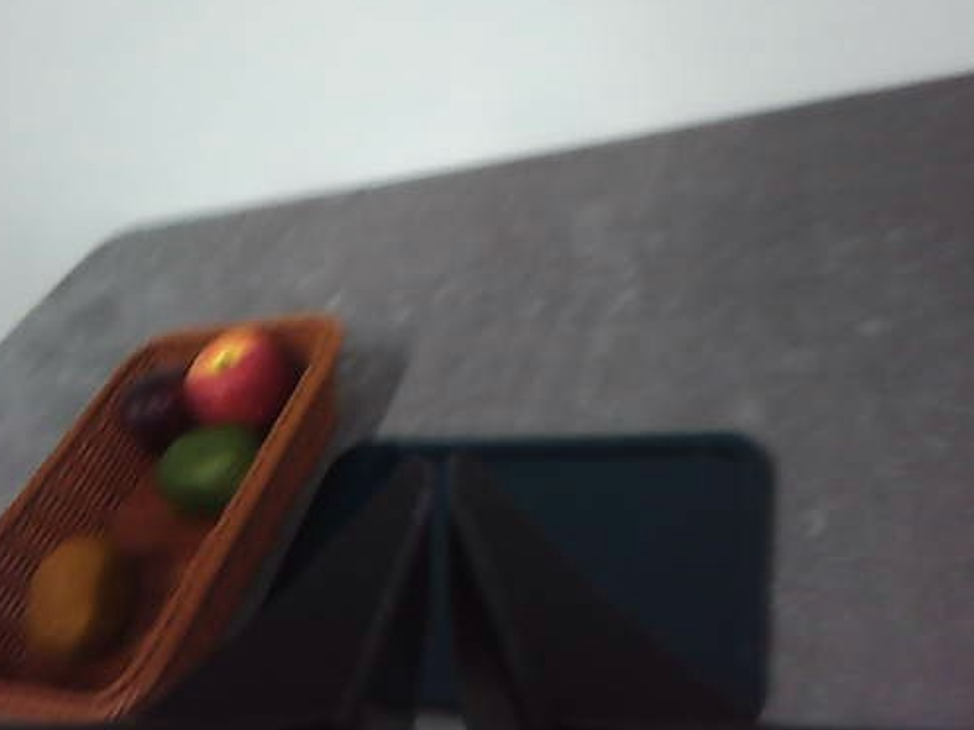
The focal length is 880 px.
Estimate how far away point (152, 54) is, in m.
0.88
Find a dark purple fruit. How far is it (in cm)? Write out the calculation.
Position in the image: (154, 412)
Edges: (122, 416), (185, 407)
Apparent size = sqrt((185 - 122)^2 + (416 - 407)^2) = 64 px
Real size: about 4.6 cm
Distance = focal length * real size / apparent size = 880 * 4.6 / 64 = 63.2 cm
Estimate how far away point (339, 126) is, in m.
0.87
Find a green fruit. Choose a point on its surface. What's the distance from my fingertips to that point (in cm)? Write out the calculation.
Where the fingertips would meet: at (442, 484), depth: about 12.3 cm
Green fruit: at (203, 469), depth: about 53.4 cm
Forward = object depth - fingertip depth = 53.4 - 12.3 = 41.1 cm
Right of the fingertips: about -14.0 cm
Down from the fingertips: about 9.0 cm
Straight-line distance = sqrt(forward^2 + right^2 + down^2) = sqrt(41.1^2 + (-14.0)^2 + 9.0^2) = 44.3 cm
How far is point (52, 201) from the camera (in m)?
1.05
